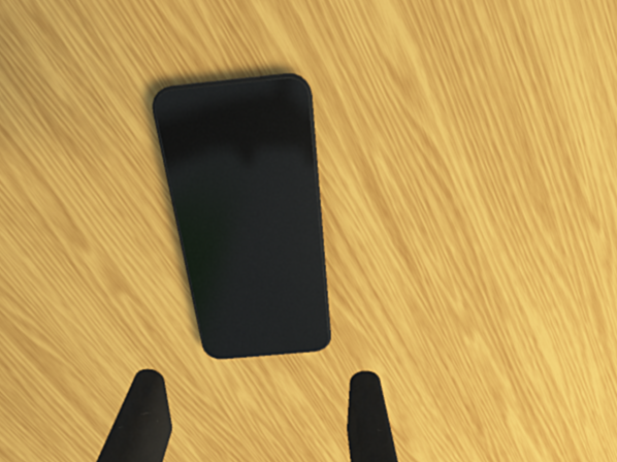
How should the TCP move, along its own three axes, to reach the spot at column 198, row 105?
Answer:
To bring the fingertips to the spot at column 198, row 105, the gripper must move 38 mm to the left, 46 mm up and 132 mm forward.
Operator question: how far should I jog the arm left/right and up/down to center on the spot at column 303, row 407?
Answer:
Depth aside, aligning with the spot at column 303, row 407 needs a move of 15 mm to the right and 147 mm down.
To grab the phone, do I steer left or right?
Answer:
Compared with the jaws, the phone is off to the left.
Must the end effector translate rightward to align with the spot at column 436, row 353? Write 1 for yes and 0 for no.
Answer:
1
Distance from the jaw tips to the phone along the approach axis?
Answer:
Projected onto the approach axis, the distance from the fingertips to the phone comes to 129 mm.
